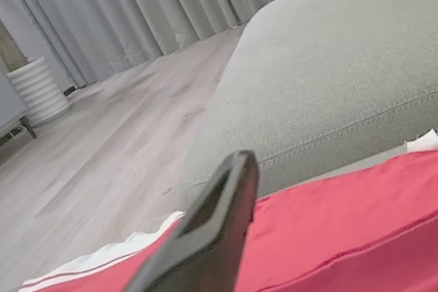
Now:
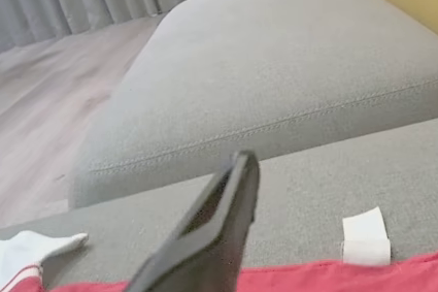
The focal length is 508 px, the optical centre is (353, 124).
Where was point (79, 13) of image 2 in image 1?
[168, 35]
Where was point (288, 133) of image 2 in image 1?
[388, 125]
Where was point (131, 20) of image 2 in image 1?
[214, 34]
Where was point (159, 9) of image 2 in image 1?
[239, 21]
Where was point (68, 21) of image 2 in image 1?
[158, 43]
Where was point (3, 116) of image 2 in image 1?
[111, 138]
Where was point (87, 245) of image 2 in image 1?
hidden
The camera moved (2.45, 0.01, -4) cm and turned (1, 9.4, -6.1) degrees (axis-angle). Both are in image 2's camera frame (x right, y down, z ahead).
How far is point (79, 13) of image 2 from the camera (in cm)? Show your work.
Match in image 1: (168, 35)
Lens distortion: small
With the camera's turn undone = (168, 35) rotated by (-1, -9.4, 6.1) degrees = (79, 12)
Parallax in y = 12 - 13 = -1 px, too small to triangulate
Depth by eye ≈ 355.3 cm
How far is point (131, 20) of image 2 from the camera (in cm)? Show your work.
Match in image 1: (214, 34)
Lens distortion: small
With the camera's turn undone = (214, 34) rotated by (-1, -9.4, 6.1) degrees = (131, 18)
Parallax in y = 18 - 20 = -2 px, too small to triangulate
Depth by eye ≈ 360.9 cm
